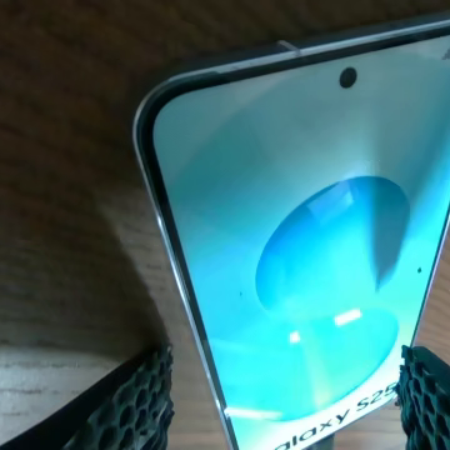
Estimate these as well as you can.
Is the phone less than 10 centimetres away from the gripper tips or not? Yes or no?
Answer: yes
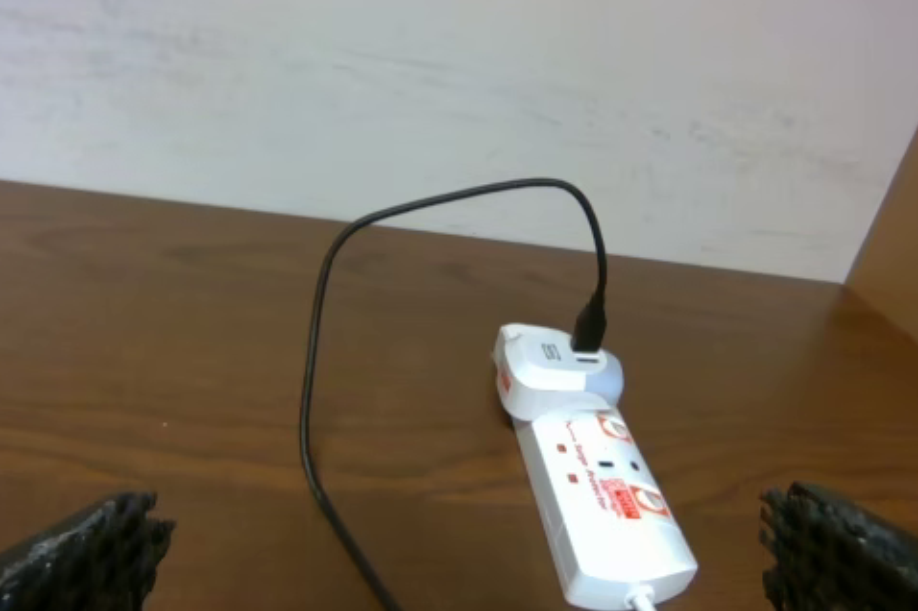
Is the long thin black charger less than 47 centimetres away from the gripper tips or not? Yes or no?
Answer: yes
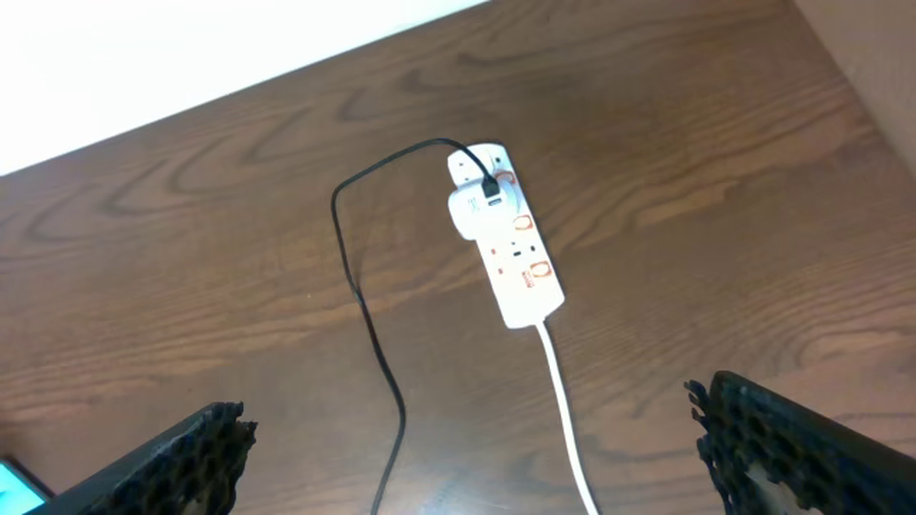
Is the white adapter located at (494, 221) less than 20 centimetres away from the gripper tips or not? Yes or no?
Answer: no
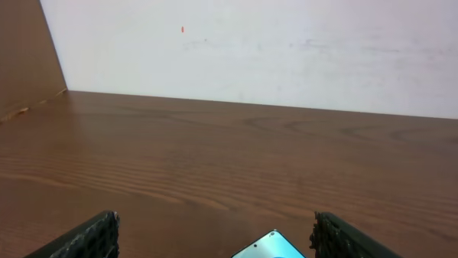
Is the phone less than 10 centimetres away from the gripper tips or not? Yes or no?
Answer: no
